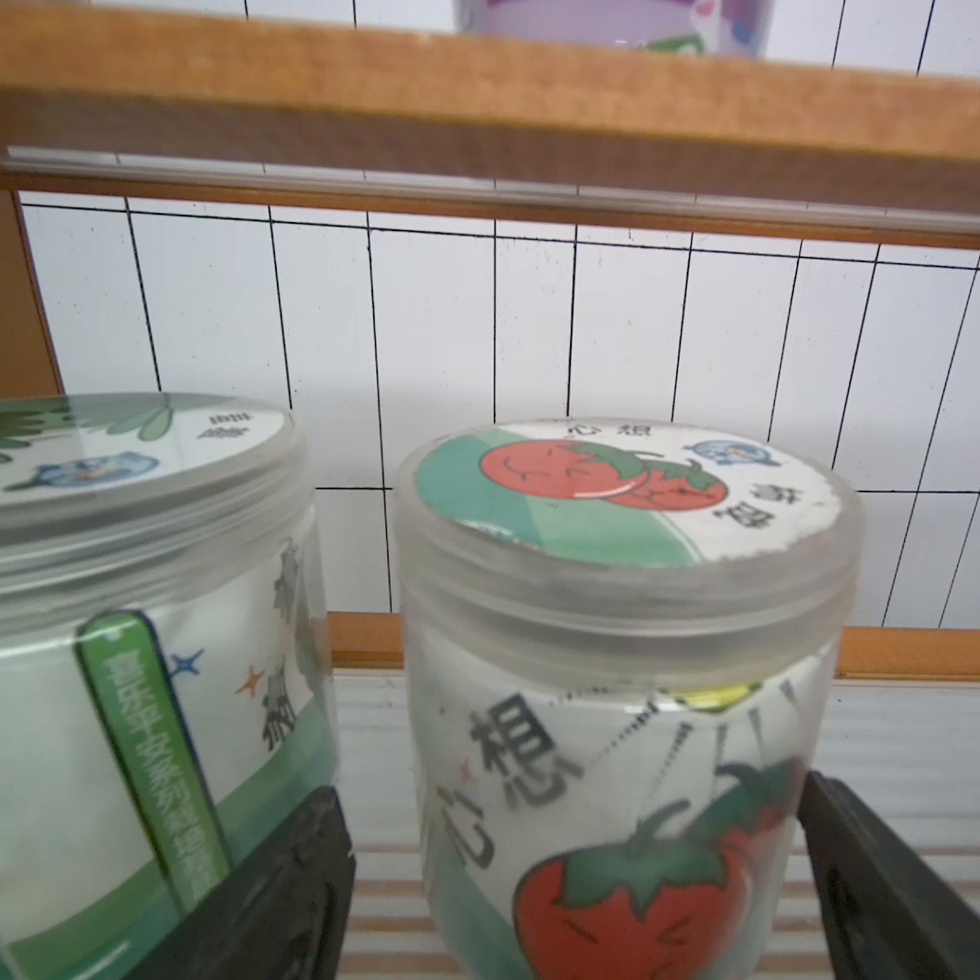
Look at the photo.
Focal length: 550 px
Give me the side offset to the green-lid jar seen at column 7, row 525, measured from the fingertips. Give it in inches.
left by 2.9
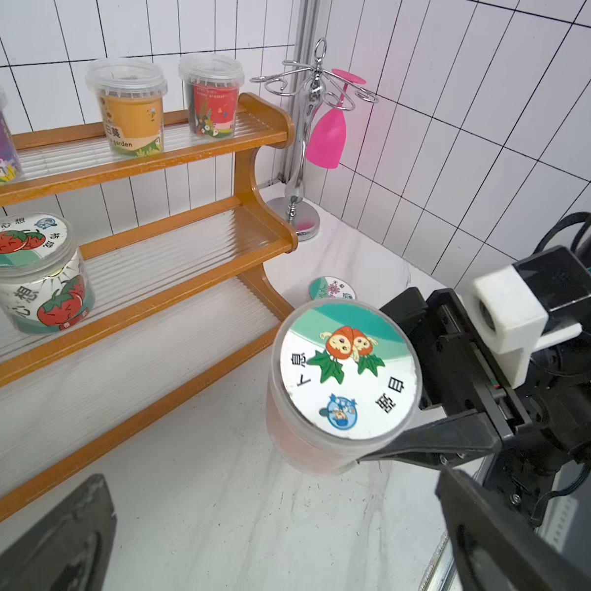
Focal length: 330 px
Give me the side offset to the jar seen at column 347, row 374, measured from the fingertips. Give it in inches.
right by 1.6
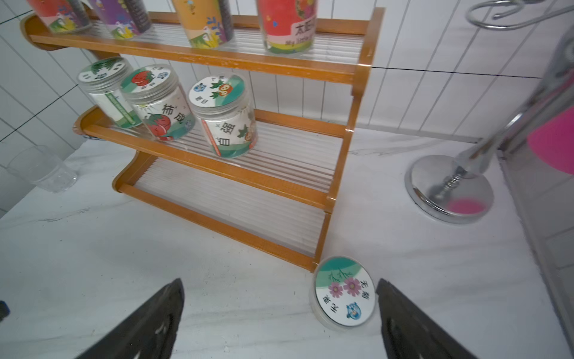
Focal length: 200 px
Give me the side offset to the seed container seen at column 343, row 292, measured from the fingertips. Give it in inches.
right by 3.3
